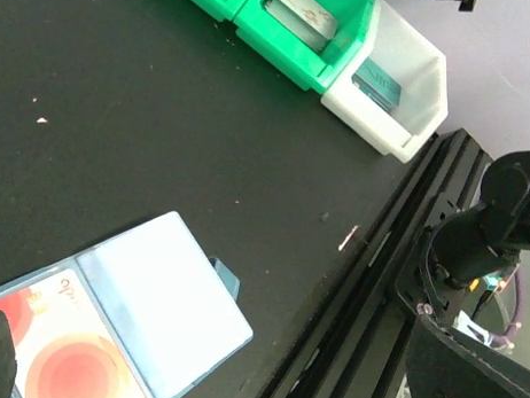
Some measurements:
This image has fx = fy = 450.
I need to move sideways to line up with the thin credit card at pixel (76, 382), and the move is 70 mm to the left.
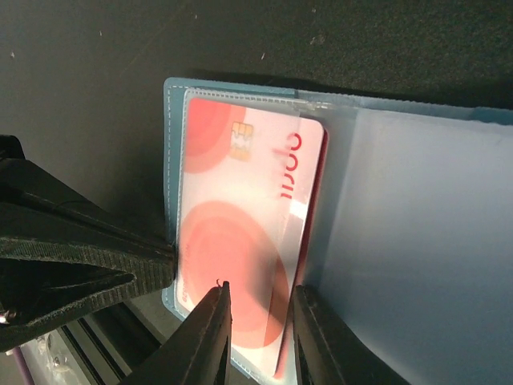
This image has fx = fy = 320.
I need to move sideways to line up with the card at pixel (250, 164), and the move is 4 mm to the left.
